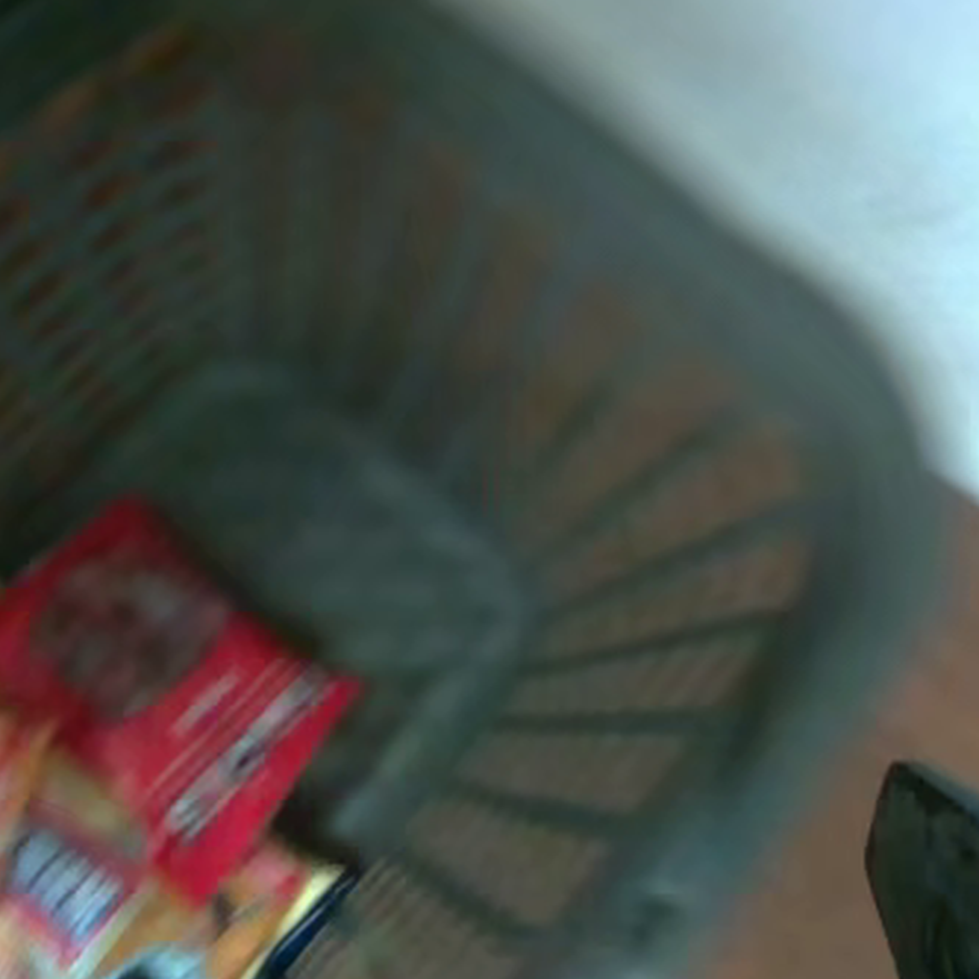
Question: Turning the picture 90 degrees clockwise into portrait, which half would hold the basket located at <166, 236>, the top or bottom?
Answer: top

Question: If the camera swivels sideways, in which direction, right or left, is the basket located at <166, 236> lost before it is ever centred?
Answer: right

